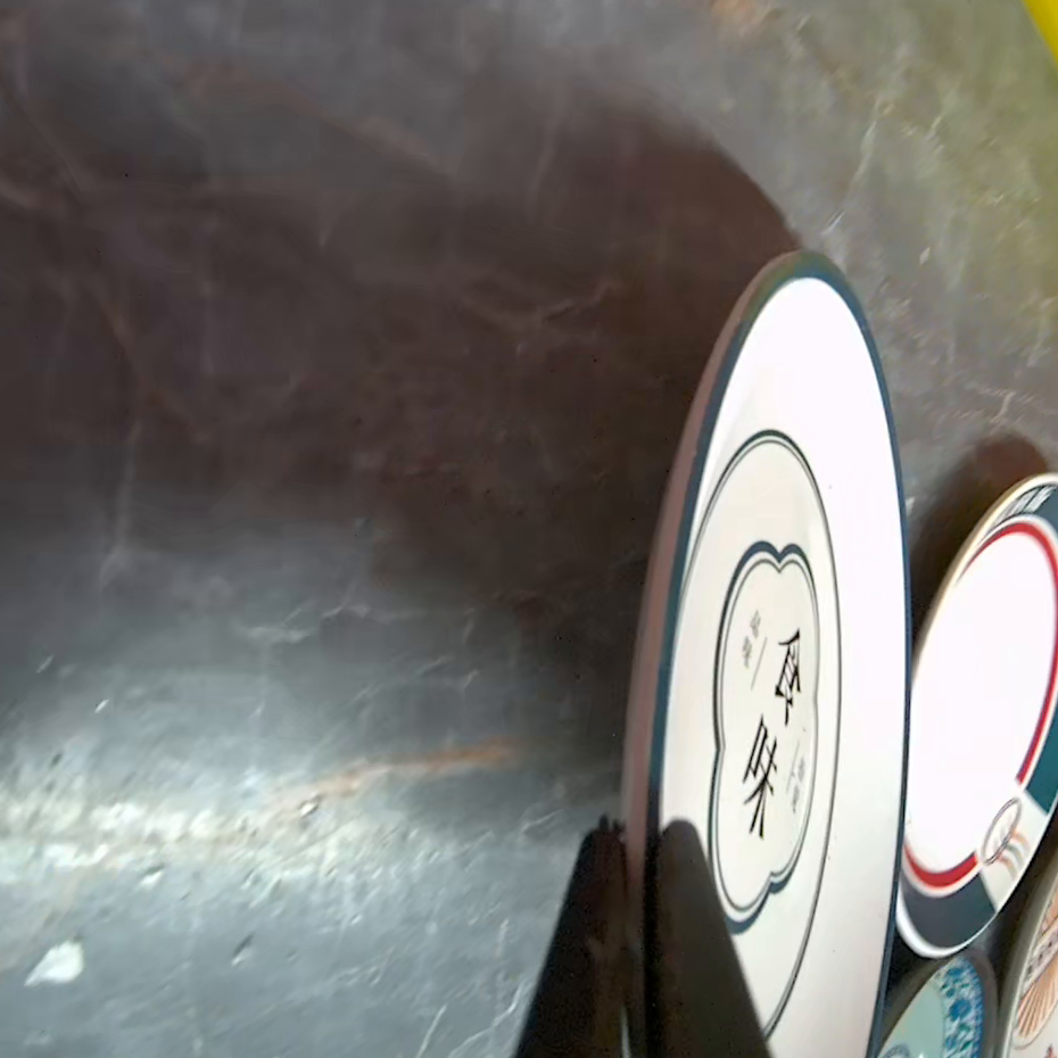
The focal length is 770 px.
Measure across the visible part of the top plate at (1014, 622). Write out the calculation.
Real span ~ 18.2 cm
Opposite edges: (941, 955), (1045, 475)
Span in pixels = sqrt((1045 - 941)**2 + (955 - 475)**2) = 491 px
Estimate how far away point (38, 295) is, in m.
0.10
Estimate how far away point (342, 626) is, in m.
0.14
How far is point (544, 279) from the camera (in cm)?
15.8
